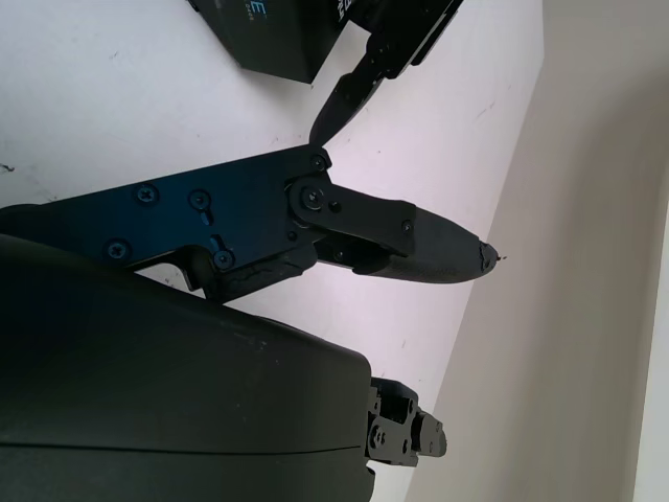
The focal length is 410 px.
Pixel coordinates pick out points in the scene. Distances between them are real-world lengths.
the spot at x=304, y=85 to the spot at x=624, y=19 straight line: 45.6 inches
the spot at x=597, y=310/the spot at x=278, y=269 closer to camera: the spot at x=278, y=269
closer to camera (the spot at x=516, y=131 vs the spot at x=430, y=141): the spot at x=430, y=141
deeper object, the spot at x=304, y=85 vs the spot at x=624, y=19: the spot at x=624, y=19
